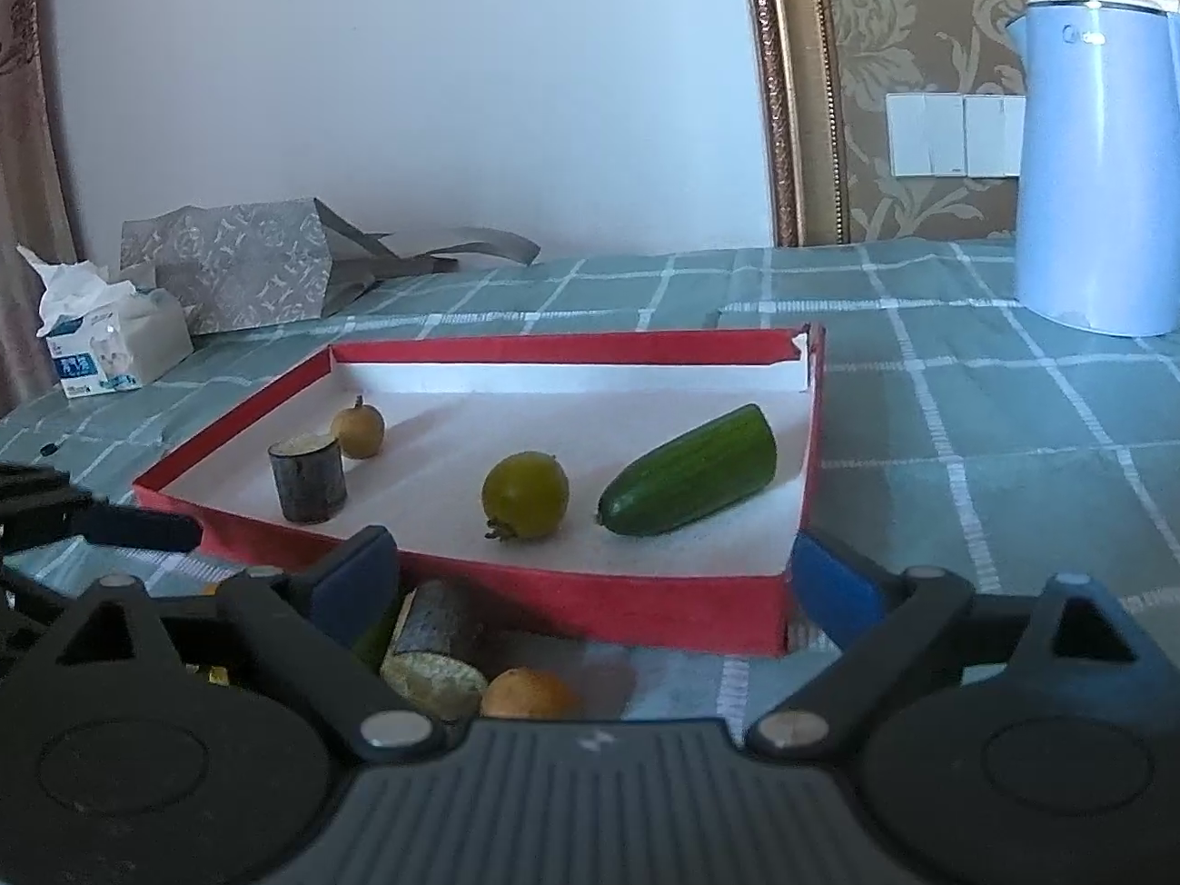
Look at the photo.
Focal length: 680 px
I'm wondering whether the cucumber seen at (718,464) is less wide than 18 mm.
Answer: No.
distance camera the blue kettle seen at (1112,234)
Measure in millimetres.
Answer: 347 mm.
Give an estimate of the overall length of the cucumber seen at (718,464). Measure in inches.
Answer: 3.0 in.
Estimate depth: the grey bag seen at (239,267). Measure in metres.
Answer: 0.603 m.
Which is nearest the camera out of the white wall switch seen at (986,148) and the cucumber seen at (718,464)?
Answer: The cucumber.
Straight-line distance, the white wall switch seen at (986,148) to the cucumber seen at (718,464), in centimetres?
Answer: 57.5 cm.
